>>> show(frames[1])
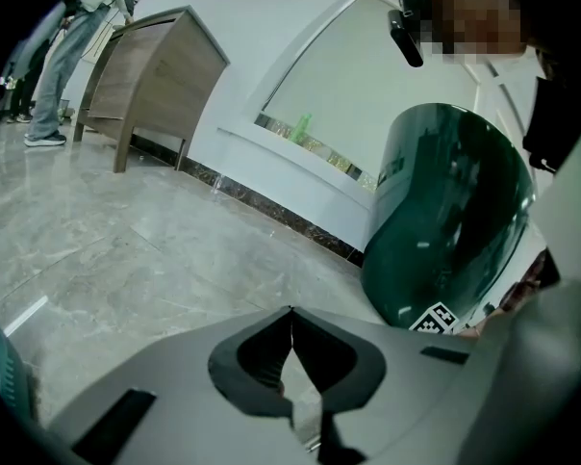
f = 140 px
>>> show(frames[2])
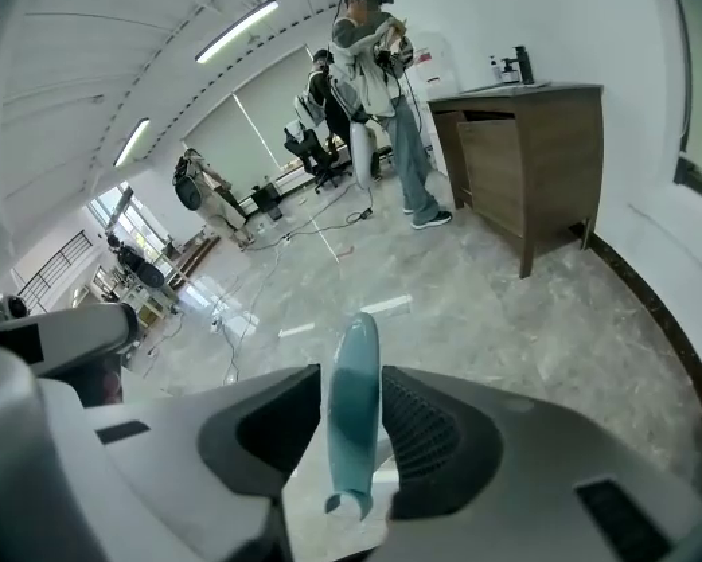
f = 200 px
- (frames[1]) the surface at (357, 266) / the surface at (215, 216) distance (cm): 91
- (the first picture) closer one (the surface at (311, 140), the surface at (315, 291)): surface at (315, 291)
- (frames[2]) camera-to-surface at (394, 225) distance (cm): 157
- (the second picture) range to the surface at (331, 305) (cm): 125
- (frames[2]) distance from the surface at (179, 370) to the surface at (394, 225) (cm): 235
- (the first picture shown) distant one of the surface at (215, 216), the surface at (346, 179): surface at (346, 179)
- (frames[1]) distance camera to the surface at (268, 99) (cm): 79
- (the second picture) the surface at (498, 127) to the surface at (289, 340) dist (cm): 144
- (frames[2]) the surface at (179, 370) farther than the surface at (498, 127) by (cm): 97
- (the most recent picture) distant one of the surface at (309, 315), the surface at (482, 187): surface at (309, 315)
